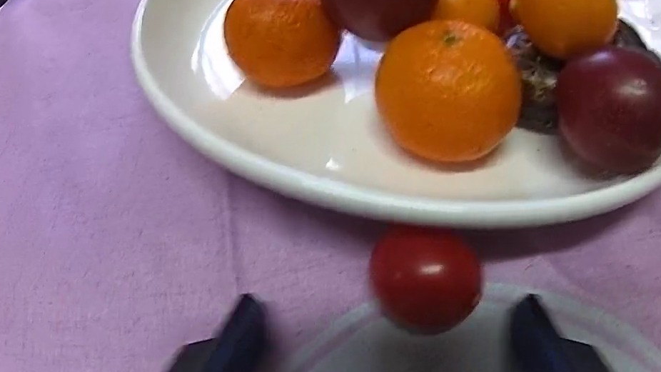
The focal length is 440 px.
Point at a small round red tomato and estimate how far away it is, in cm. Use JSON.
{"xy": [425, 280], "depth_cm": 10.2}
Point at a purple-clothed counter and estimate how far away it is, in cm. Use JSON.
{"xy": [38, 151], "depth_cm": 15.3}
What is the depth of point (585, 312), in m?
0.118
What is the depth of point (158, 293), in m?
0.120
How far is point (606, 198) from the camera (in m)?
0.101
